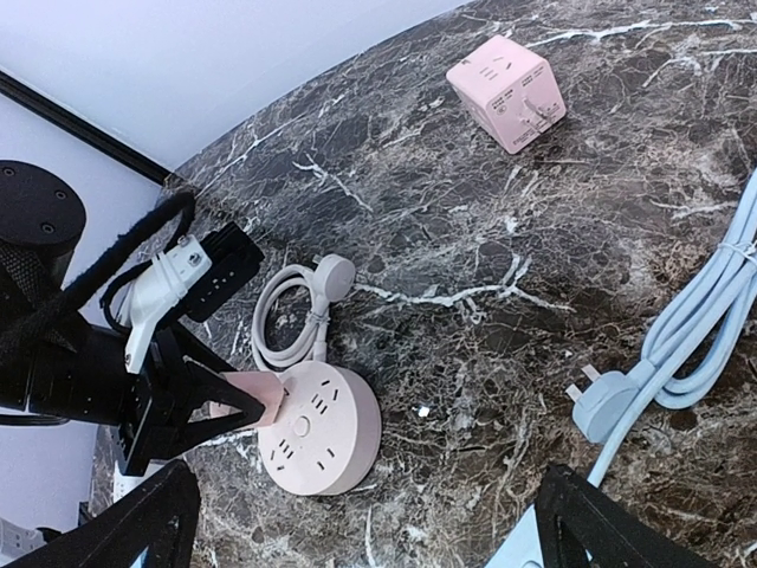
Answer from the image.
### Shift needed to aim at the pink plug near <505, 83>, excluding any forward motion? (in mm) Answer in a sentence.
92 mm to the right and 106 mm up should do it.

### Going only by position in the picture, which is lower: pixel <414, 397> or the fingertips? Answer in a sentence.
The fingertips are lower in the picture.

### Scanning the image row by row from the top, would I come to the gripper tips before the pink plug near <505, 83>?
No.

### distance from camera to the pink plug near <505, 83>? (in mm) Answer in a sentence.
I'd estimate 240 mm.

